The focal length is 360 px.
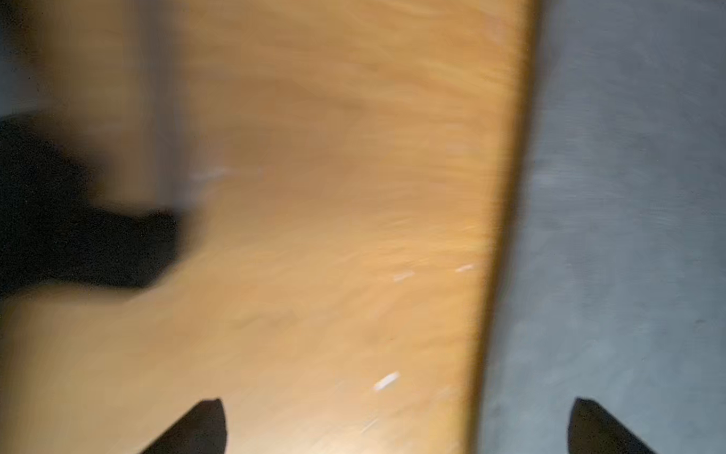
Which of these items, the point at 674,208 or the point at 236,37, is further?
the point at 674,208

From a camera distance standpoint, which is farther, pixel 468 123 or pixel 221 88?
pixel 468 123

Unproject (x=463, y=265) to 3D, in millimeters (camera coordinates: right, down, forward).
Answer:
(67, 23, 235)

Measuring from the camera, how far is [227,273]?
0.570 ft

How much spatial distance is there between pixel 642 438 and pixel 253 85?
1.052 ft

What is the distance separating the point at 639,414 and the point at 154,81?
342mm

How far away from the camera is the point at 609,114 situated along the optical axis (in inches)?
9.79

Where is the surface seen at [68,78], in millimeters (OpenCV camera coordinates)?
(-119, -57, 148)

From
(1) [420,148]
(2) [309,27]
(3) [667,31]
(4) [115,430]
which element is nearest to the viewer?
(4) [115,430]

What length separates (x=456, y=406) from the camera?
230mm

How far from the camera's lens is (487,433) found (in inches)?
8.57

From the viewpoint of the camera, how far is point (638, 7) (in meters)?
0.266

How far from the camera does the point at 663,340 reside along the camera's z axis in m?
0.246

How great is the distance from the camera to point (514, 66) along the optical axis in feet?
0.849

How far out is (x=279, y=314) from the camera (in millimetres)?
184

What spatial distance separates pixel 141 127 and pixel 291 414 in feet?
0.477

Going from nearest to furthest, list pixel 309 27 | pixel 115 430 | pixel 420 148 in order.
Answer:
1. pixel 115 430
2. pixel 309 27
3. pixel 420 148

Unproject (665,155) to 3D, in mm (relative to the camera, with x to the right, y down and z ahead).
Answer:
(230, -51, 258)

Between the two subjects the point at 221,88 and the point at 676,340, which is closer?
the point at 221,88

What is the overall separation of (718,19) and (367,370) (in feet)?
1.328

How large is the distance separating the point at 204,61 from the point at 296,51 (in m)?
0.046

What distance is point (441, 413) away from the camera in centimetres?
22.7

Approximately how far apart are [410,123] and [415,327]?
118mm
